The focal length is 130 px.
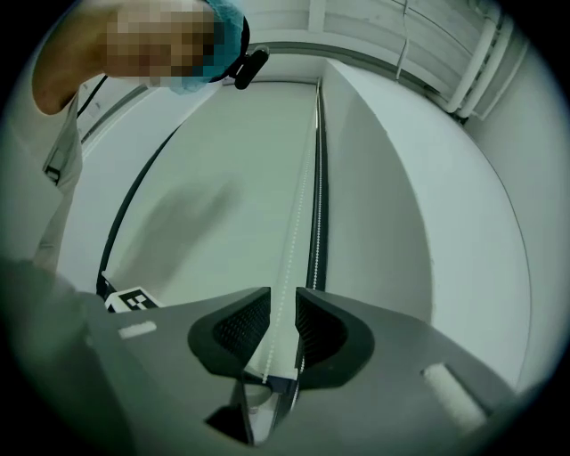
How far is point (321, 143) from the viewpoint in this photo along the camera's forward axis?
16.56 inches

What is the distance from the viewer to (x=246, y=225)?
31.6 cm

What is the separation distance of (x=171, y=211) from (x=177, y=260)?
0.16 metres

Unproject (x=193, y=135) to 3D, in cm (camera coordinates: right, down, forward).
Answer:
(-41.1, -40.3, 46.2)

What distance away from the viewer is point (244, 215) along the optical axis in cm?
32.6

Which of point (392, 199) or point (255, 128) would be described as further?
point (255, 128)

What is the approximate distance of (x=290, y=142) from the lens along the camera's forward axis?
0.42 metres

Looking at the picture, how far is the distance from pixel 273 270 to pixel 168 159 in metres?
0.60

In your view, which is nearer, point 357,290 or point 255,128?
point 357,290

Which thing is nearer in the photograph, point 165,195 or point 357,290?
point 357,290

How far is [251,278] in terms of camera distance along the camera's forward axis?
0.894ft

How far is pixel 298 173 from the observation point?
1.232 feet

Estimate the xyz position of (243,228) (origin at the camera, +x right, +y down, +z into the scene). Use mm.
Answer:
(-102, 5, 313)

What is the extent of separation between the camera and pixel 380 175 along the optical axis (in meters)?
0.12

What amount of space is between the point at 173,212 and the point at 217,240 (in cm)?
18.9

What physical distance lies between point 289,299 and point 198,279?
0.693ft

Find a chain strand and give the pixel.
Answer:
[298, 215]

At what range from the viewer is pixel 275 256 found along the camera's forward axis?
0.29m
